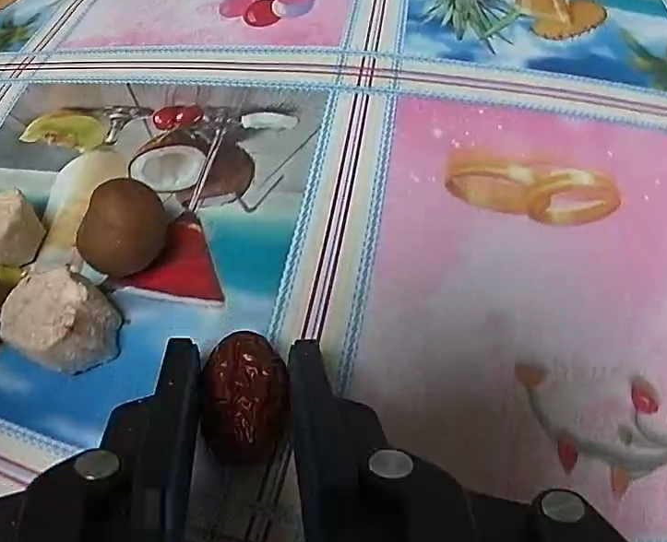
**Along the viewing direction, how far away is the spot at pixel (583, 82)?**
about 7.1 inches

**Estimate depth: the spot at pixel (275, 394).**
about 4.5 inches

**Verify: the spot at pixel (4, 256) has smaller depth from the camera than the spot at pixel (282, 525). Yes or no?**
no

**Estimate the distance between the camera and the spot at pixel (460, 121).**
about 6.8 inches

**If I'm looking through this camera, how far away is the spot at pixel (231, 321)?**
about 5.5 inches

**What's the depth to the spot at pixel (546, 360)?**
about 5.2 inches

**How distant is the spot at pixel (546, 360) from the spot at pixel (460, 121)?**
about 3.2 inches

